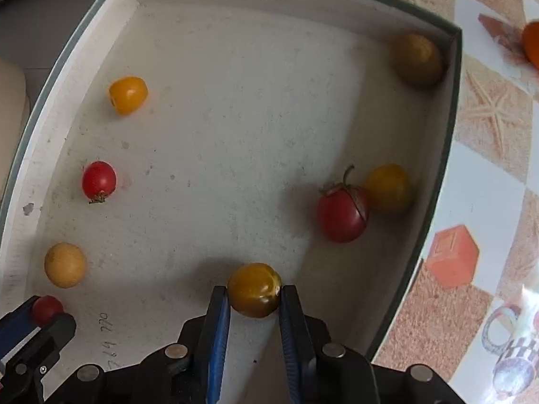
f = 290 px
The yellow tomato seen at (x=254, y=289) — how wide is it in reality? No need to be exact.
Answer: 2 cm
The checkered table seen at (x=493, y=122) — depth? No need to be exact.
Answer: 11 cm
Depth reading at the brown fruit? No need to be exact.
Answer: 10 cm
Give the depth of the stemmed red tomato seen at (x=342, y=207) relative to the camera. No need to be exact.
Answer: 11 cm
